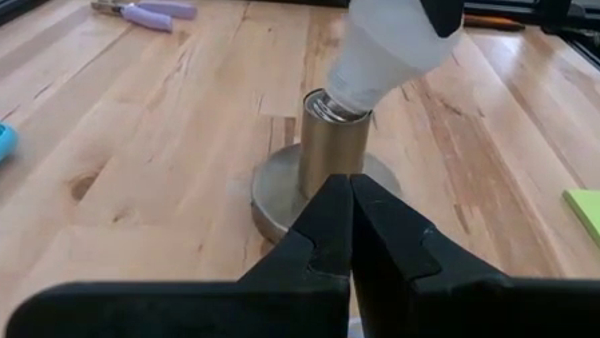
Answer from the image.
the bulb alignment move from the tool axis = right: 2.7 cm / up: 1.7 cm
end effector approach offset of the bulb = 10.8 cm
